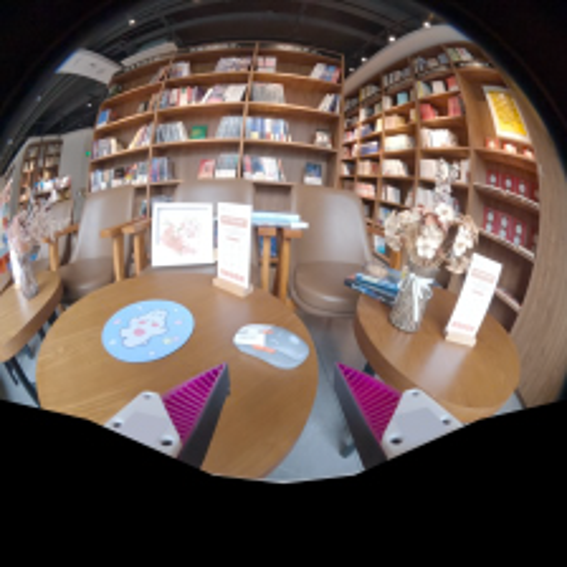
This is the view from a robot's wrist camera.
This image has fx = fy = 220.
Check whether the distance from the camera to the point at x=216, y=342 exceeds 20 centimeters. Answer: Yes.
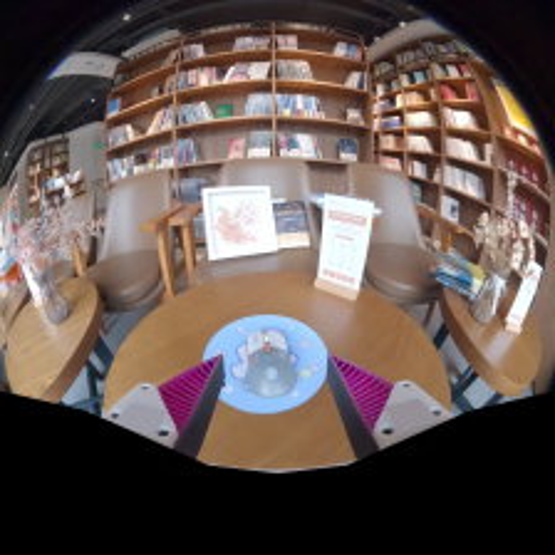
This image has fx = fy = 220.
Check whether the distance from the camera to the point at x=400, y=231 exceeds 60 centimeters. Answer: Yes.
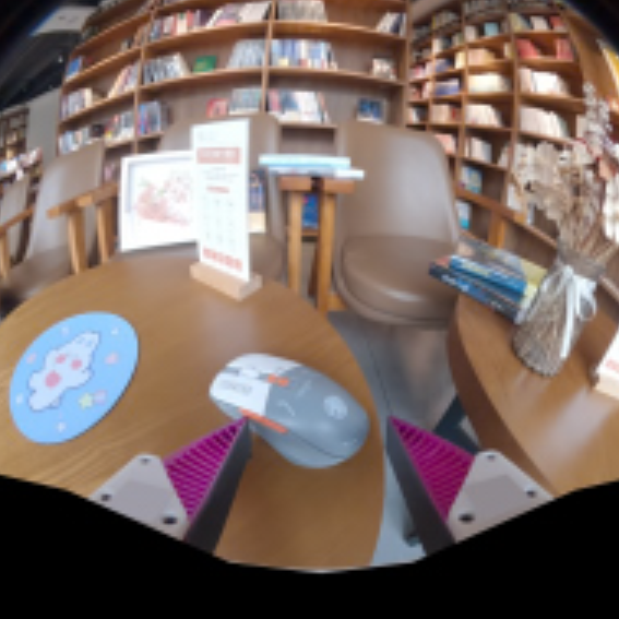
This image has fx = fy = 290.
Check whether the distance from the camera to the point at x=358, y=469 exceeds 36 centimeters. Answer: No.
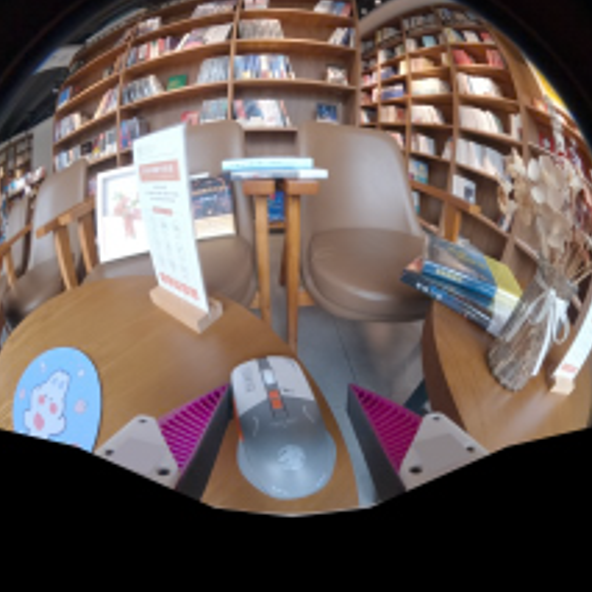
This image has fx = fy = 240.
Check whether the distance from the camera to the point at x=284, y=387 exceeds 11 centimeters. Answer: Yes.
